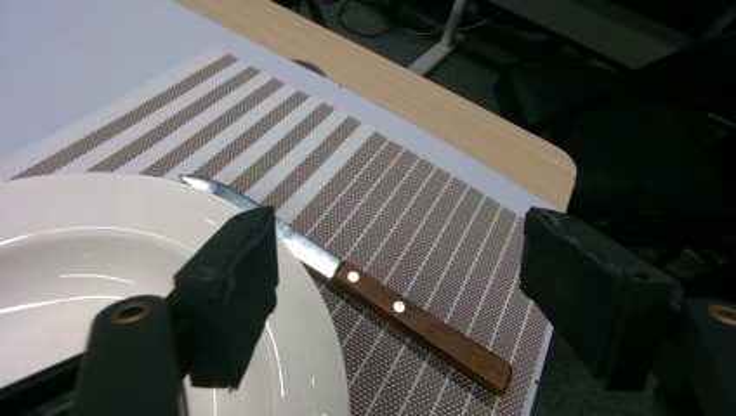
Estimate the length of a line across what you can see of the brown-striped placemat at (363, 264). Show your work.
True span ≈ 30.2 cm
Endpoints: (119, 100), (535, 380)
Span in the image = √((535 − 119)² + (380 − 100)²) = 501 px
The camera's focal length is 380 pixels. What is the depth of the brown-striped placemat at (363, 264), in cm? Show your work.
Distance = focal length × true span ÷ span in the image = 380 × 30.2 ÷ 501 = 22.9 cm
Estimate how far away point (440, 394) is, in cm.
17.8
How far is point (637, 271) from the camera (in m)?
0.068
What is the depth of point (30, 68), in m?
0.251
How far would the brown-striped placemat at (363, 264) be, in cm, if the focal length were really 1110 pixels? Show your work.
Distance = focal length × true span ÷ span in the image = 1110 × 30.2 ÷ 501 = 66.9 cm
